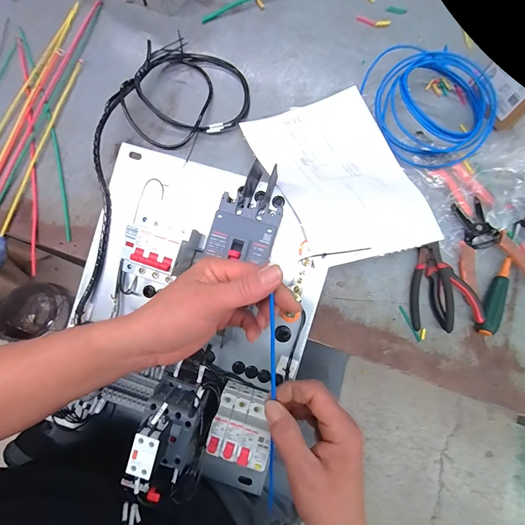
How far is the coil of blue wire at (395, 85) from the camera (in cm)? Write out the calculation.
Edges: (359, 90), (495, 91)
True size: about 22.3 cm
Size in the image = sqrt((495 - 359)^2 + (91 - 90)^2) = 136 px
Focal length: about 300 px
Depth = focal length * true size / size in the image = 300 * 22.3 / 136 = 49.2 cm
